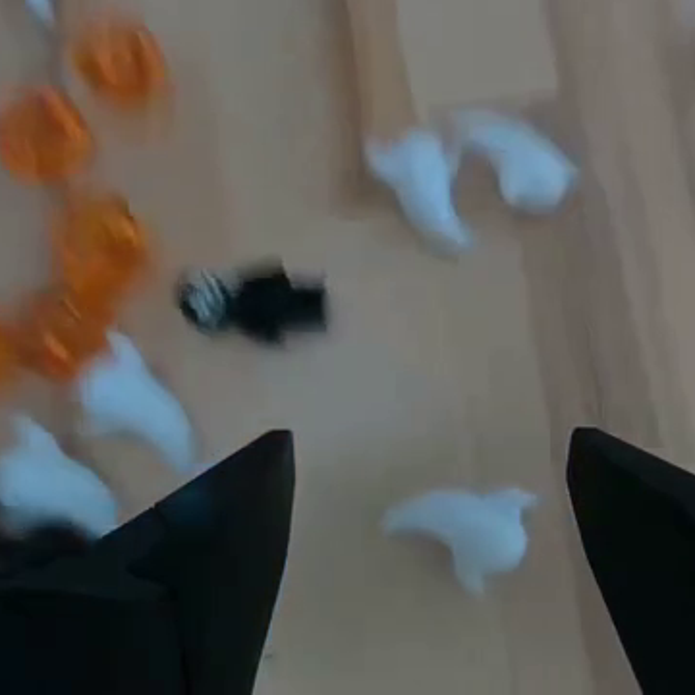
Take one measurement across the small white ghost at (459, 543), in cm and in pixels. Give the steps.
True size ≈ 2.0 cm
Endpoints: (459, 491), (459, 580)
Size in the image = 580 - 491 = 89 px
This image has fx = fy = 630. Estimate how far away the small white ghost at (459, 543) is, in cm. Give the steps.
Distance = focal length · true size / size in the image = 630 · 2.0 / 89 = 14.2 cm
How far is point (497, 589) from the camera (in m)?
0.143
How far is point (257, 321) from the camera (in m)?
0.146
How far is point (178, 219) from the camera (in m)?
0.160
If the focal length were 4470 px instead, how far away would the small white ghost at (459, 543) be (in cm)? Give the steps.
Distance = focal length · true size / size in the image = 4470 · 2.0 / 89 = 100.4 cm
